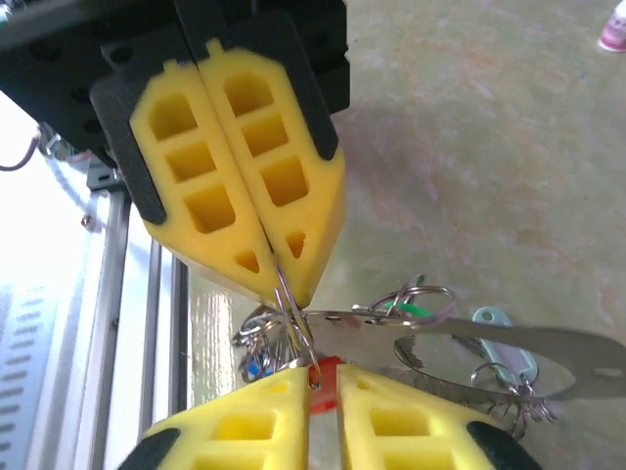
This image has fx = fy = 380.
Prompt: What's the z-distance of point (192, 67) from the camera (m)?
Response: 0.092 m

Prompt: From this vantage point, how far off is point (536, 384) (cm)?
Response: 21.5 cm

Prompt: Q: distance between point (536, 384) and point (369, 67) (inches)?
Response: 12.1 in

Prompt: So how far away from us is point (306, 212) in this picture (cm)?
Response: 9.1 cm

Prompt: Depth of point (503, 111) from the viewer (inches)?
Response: 12.8 in

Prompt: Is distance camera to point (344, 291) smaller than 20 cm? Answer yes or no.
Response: No

